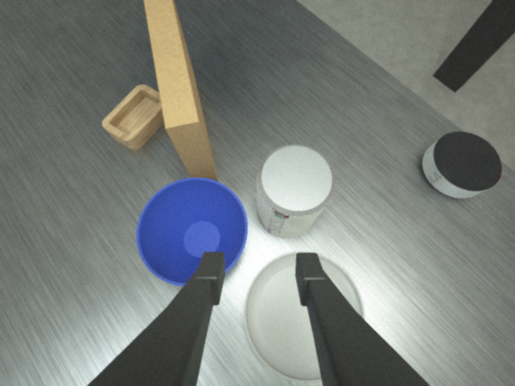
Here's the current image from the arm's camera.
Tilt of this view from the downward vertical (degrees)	20 degrees
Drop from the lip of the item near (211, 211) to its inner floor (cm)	5.6 cm
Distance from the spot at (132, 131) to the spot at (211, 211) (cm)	15.5 cm
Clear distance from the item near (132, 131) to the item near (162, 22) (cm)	1.5 cm
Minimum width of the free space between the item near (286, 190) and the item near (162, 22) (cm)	5.6 cm
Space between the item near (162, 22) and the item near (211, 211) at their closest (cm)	0.7 cm
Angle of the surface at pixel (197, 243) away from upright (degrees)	90 degrees
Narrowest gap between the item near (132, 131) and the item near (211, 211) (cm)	10.7 cm
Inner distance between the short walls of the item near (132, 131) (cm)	6.7 cm
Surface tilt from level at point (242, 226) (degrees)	66 degrees
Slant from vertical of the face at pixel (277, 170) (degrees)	90 degrees
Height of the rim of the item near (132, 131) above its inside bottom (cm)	1.7 cm
